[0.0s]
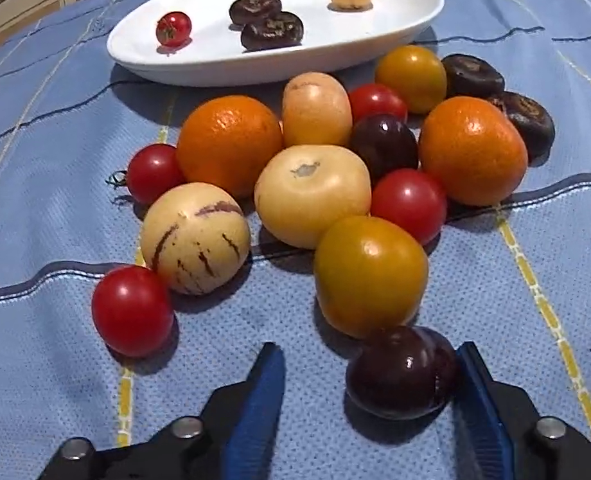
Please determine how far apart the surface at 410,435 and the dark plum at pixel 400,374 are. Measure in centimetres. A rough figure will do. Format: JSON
{"answer_cm": 3}
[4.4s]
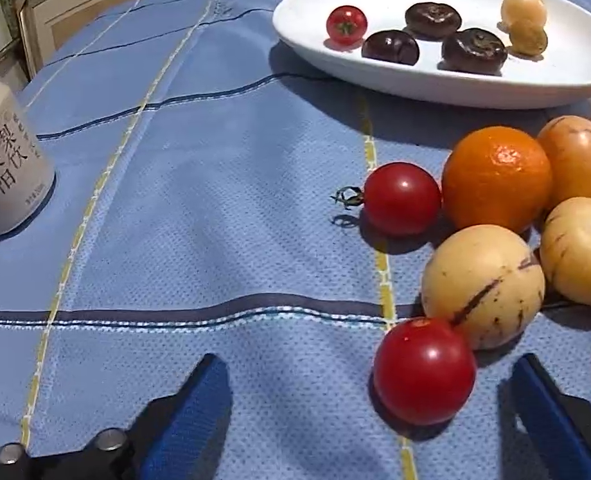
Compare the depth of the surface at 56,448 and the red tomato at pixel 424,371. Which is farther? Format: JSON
{"answer": "surface at 56,448"}
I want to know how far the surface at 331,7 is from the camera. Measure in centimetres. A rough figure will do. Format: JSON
{"answer_cm": 29}
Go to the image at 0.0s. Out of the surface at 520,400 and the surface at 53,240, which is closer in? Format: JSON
{"answer": "surface at 520,400"}
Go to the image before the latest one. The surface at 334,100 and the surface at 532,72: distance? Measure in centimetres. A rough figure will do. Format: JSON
{"answer_cm": 17}
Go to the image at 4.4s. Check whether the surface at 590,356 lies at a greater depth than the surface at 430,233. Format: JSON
{"answer": false}
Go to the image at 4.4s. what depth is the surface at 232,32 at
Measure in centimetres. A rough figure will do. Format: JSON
{"answer_cm": 33}
